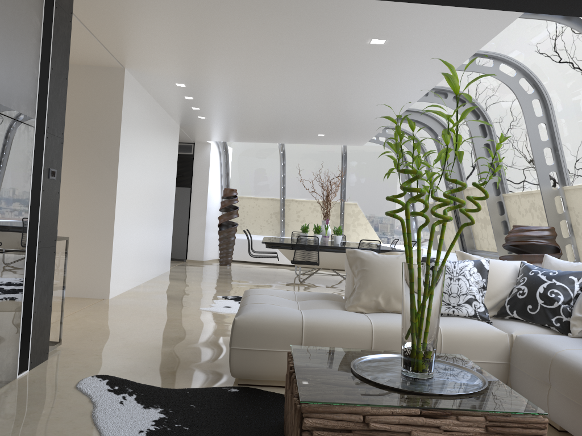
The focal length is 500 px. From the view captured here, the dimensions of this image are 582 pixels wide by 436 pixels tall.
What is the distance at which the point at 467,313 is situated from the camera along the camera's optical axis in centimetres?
359

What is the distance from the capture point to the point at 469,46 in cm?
484

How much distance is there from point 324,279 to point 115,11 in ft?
22.5

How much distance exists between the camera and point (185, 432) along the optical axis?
8.25ft

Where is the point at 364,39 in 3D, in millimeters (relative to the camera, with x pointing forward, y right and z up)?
(4841, 701, 1717)

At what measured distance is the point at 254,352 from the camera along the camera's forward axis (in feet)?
10.7

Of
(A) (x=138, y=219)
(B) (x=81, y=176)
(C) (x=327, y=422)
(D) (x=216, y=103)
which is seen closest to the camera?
(C) (x=327, y=422)

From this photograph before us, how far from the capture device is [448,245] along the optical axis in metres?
10.4

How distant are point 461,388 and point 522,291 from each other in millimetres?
1742

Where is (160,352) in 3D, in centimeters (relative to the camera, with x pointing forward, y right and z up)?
(399, -103, -107)

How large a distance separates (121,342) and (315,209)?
8.96 meters

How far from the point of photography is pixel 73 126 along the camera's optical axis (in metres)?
6.28

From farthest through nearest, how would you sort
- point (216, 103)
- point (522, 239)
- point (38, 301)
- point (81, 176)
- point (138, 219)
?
point (216, 103) > point (138, 219) > point (81, 176) > point (522, 239) > point (38, 301)

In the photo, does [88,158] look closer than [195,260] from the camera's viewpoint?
Yes

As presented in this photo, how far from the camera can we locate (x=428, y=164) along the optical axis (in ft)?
8.25

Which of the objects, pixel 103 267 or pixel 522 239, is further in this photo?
pixel 103 267

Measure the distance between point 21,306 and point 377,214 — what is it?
33.6 ft

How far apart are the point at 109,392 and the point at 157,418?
0.50 metres

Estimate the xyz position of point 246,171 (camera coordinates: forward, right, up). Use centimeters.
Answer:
(1308, -114, 120)

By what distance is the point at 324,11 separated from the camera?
14.0 ft

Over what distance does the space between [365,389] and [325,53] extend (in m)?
4.03

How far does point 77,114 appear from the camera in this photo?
247 inches

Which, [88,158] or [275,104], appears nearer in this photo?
[88,158]
